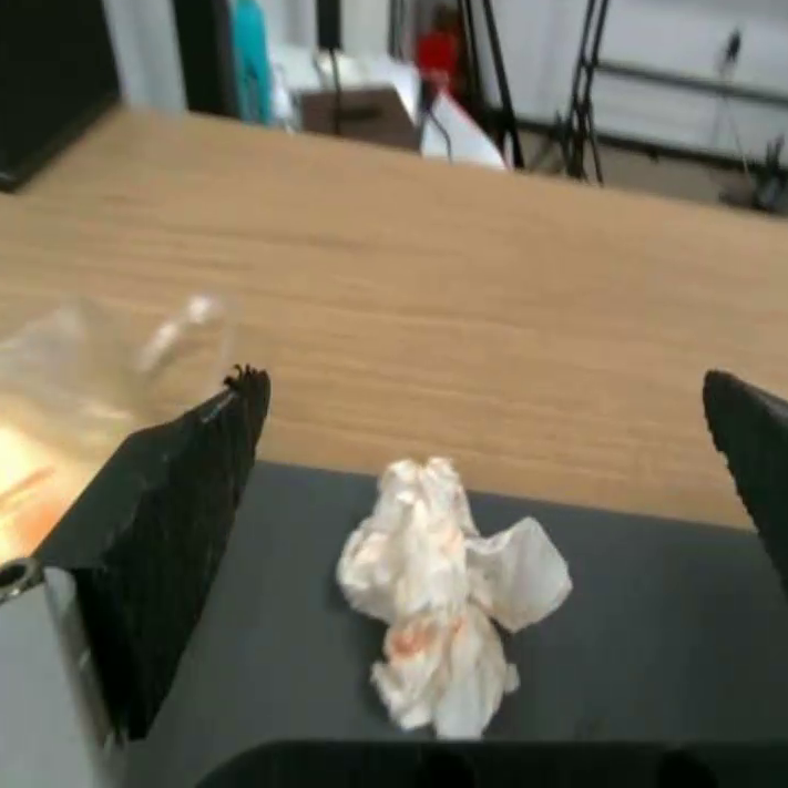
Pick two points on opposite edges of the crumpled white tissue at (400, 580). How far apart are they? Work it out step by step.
True size ≈ 5.2 cm
Opposite edges: (342, 549), (500, 635)
Size in the image = sqrt((500 - 342)^2 + (635 - 549)^2) = 180 px
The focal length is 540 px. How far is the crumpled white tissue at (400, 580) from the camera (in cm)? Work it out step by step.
Depth = focal length * true size / size in the image = 540 * 5.2 / 180 = 15.6 cm
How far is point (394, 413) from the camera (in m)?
0.23
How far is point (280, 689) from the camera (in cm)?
15.7
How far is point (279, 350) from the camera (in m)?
0.25
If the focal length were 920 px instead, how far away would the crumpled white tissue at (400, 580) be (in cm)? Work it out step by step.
Depth = focal length * true size / size in the image = 920 * 5.2 / 180 = 26.6 cm
